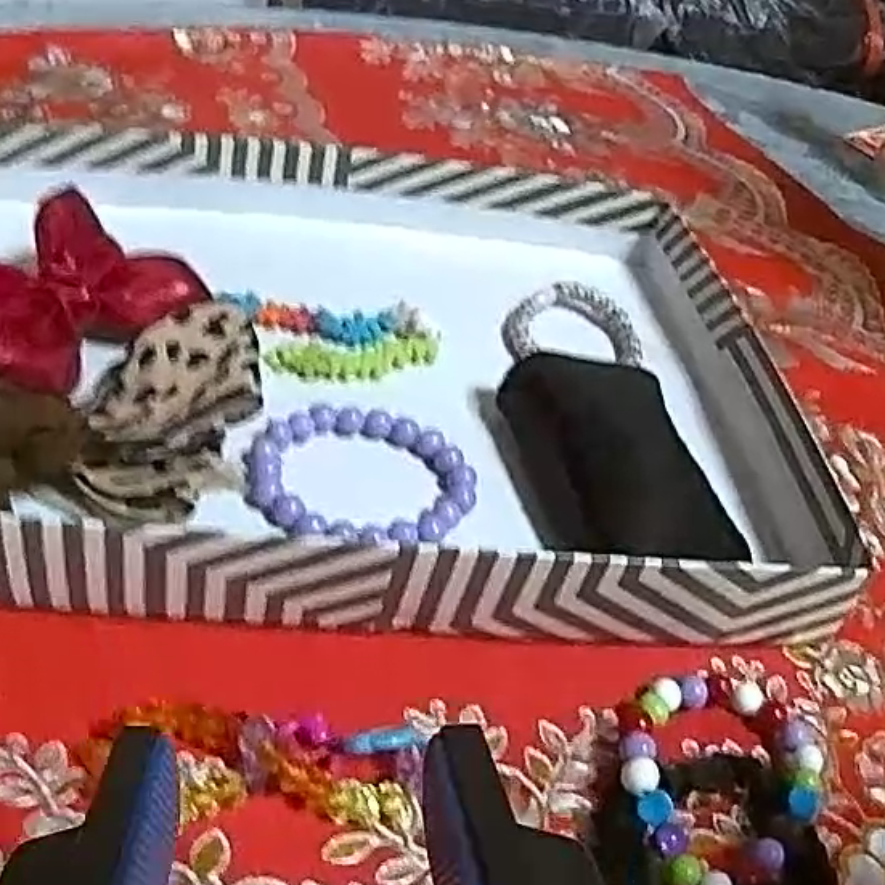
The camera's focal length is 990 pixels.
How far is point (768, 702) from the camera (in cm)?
26.0
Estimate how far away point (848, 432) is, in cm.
37.1
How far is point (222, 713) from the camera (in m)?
0.243
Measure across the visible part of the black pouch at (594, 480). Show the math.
Actual size ~ 5.2 cm
Edges: (535, 514), (677, 434)
Size in pixels = sqrt((677 - 535)**2 + (514 - 434)**2) = 163 px
